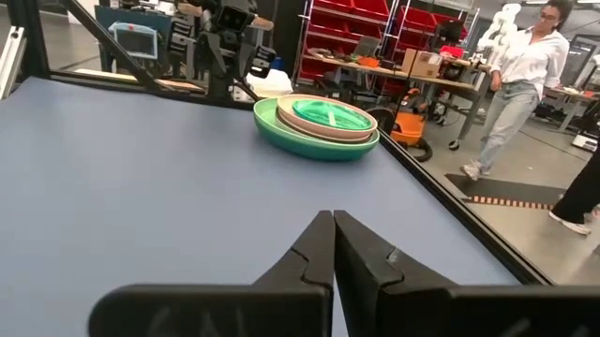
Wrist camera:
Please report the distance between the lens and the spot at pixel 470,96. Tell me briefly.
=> The spot at pixel 470,96 sits 332.0 centimeters from the camera.
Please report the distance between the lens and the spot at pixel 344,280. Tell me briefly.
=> The spot at pixel 344,280 sits 8.5 centimeters from the camera.
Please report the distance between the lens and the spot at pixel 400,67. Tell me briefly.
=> The spot at pixel 400,67 sits 295.5 centimeters from the camera.
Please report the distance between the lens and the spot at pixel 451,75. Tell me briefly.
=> The spot at pixel 451,75 sits 329.3 centimeters from the camera.
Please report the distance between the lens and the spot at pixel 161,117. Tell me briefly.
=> The spot at pixel 161,117 sits 56.0 centimeters from the camera.
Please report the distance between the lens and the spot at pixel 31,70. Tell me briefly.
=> The spot at pixel 31,70 sits 58.6 centimeters from the camera.
